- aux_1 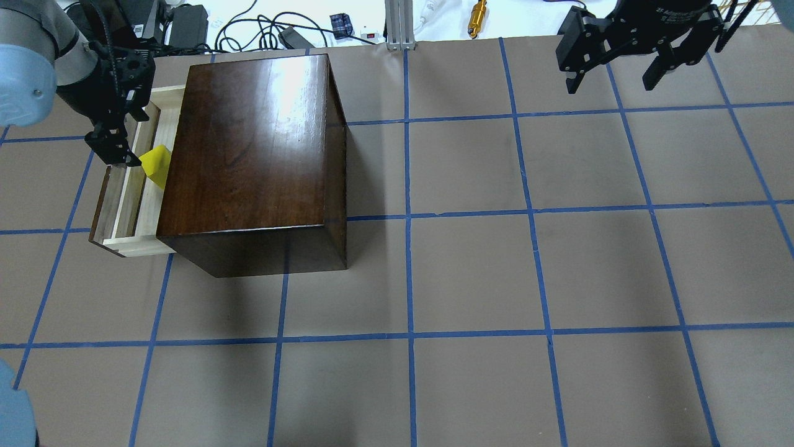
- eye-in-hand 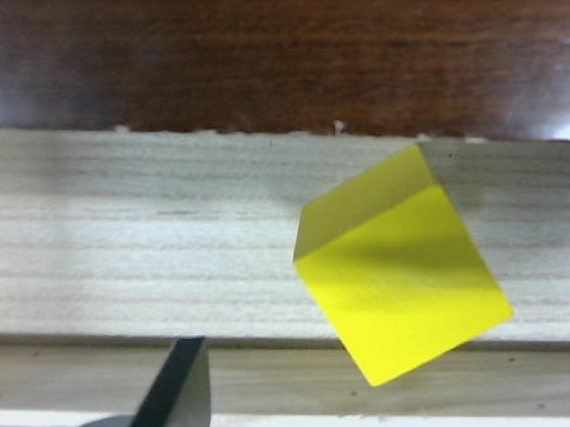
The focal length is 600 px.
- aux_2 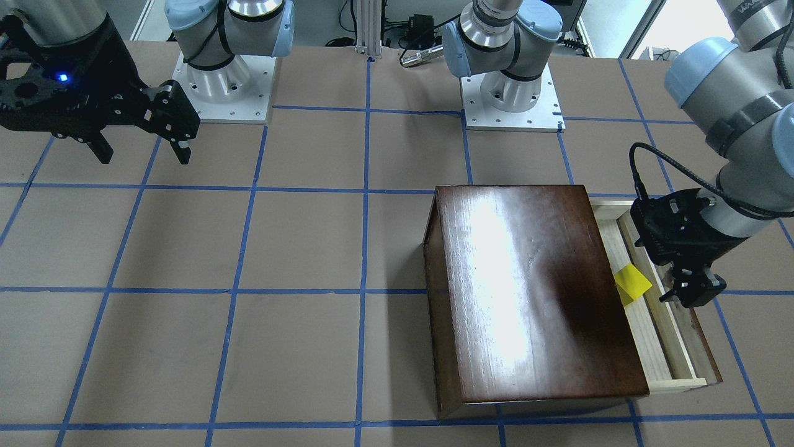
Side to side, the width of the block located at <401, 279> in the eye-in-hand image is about 50 mm.
